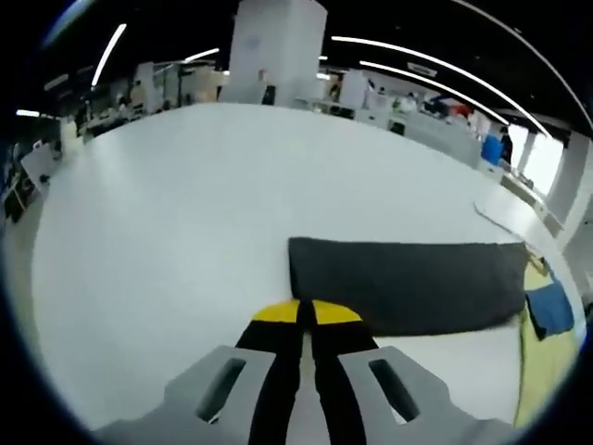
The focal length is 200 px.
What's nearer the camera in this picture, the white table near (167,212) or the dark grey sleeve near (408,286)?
The dark grey sleeve.

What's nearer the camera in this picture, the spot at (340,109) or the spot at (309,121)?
The spot at (309,121).

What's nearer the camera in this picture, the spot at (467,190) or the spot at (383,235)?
The spot at (383,235).

